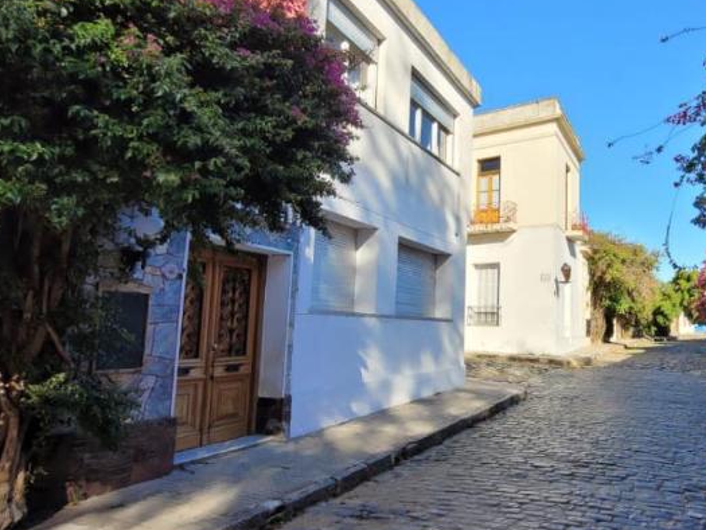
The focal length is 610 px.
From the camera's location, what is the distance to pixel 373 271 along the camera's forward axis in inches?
368

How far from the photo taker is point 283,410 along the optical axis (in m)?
7.72

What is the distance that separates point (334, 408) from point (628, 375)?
10.4 meters

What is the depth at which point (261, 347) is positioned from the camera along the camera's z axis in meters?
7.98

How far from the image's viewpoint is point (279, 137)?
13.6ft

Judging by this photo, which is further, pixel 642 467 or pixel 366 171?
pixel 366 171

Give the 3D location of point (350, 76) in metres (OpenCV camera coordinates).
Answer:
(0.04, -2.80, 9.21)

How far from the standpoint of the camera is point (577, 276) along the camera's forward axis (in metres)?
22.1

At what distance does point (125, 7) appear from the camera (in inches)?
151

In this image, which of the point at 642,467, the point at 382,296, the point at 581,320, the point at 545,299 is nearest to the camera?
the point at 642,467

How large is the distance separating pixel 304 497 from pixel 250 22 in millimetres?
3833

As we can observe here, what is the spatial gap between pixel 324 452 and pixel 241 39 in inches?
177

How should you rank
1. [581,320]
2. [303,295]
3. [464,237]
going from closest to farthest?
[303,295] < [464,237] < [581,320]

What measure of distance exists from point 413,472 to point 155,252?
3.44 meters

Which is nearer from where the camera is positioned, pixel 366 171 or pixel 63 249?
pixel 63 249

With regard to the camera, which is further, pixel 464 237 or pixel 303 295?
pixel 464 237

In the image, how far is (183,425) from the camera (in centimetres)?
707

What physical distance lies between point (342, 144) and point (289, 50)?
0.75 m

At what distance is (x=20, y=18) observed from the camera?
3351mm

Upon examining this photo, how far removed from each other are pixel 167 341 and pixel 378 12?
585 cm

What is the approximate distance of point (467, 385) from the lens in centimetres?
1263

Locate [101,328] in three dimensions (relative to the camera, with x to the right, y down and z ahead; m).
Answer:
(-1.86, 0.50, 5.24)

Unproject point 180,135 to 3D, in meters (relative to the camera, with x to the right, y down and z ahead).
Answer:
(-0.89, -0.71, 3.61)
